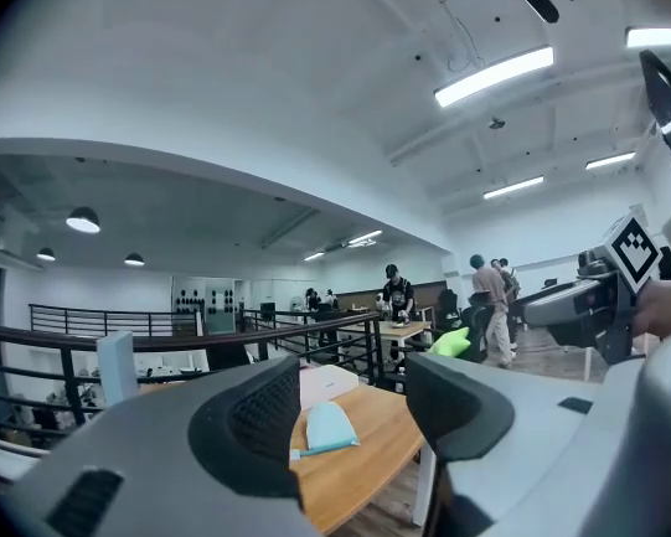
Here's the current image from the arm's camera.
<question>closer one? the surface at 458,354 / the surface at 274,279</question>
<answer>surface at 458,354</answer>
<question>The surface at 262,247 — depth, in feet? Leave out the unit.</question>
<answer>19.7</answer>
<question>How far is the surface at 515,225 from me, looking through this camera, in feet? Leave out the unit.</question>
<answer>10.9</answer>
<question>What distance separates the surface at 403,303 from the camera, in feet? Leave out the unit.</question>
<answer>8.8</answer>
